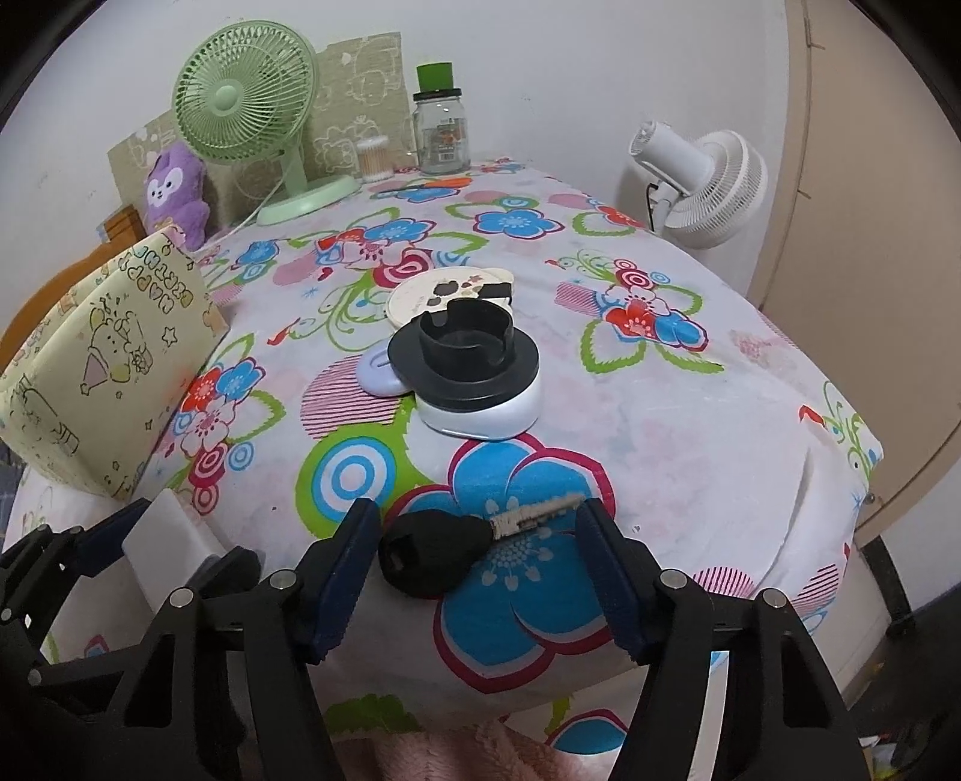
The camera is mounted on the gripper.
With +z pointing forward from the camera, does the black ashtray have the greater z coordinate compared with the cream round disc?
[A] no [B] yes
Answer: A
With a depth crop keeping only points closer than some threshold, which of the white fan or the black ashtray could be kept while the other is removed?
[A] the black ashtray [B] the white fan
Answer: A
If a loop walks image rows from top to bottom, which of the black ashtray or the white fan does it hit first?
[A] the white fan [B] the black ashtray
Answer: A
If my eyes are on the black-headed key at (x=445, y=544) and I'm where the camera is, should I glance right or left to spot the white fan?
[A] left [B] right
Answer: B
Suppose the image is rotated 180 degrees. Which of the black-headed key at (x=445, y=544) or the black ashtray would end up nearer the bottom edge?
[A] the black ashtray [B] the black-headed key
Answer: A
From the camera's perspective, is 'to the right of the white fan' a wrong description of where the black-headed key at (x=445, y=544) is?
[A] no [B] yes
Answer: B
